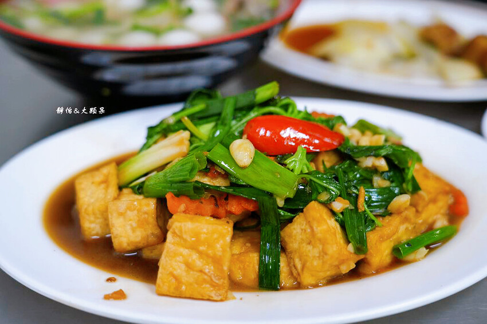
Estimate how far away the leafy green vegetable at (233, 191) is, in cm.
41.1
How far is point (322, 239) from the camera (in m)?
0.396
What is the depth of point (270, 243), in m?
0.396
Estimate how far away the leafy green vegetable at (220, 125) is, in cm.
44.9
